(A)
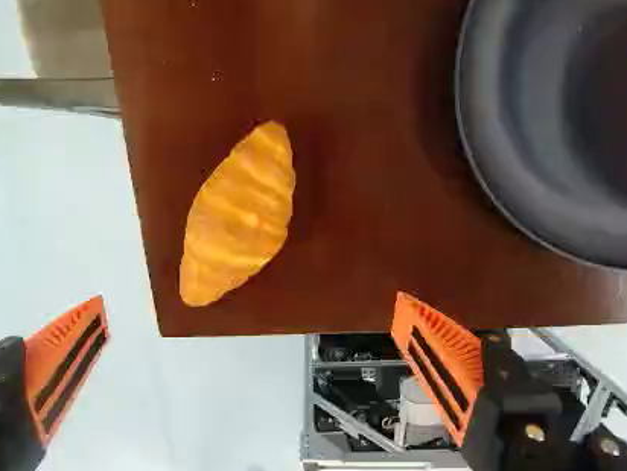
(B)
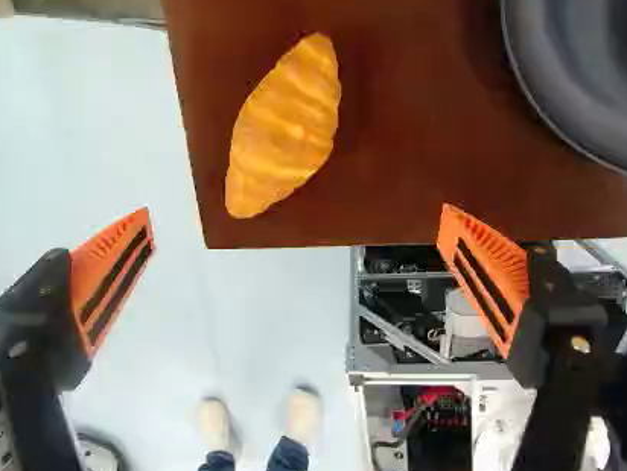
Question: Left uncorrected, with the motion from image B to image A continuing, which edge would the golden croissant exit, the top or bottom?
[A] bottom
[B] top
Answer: [A]

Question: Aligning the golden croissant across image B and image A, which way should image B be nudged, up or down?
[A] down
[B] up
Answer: [A]

